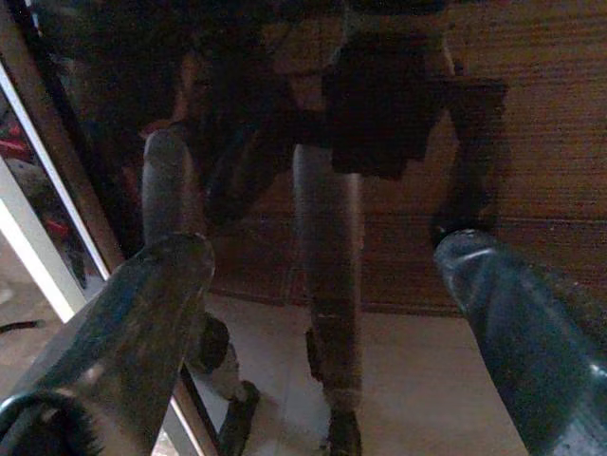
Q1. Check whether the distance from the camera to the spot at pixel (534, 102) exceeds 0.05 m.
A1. yes

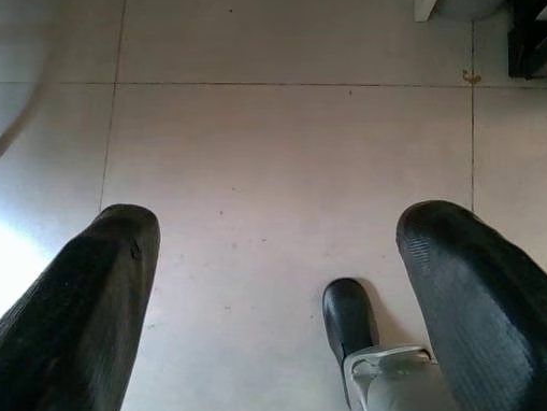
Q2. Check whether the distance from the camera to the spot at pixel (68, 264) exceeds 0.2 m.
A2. no

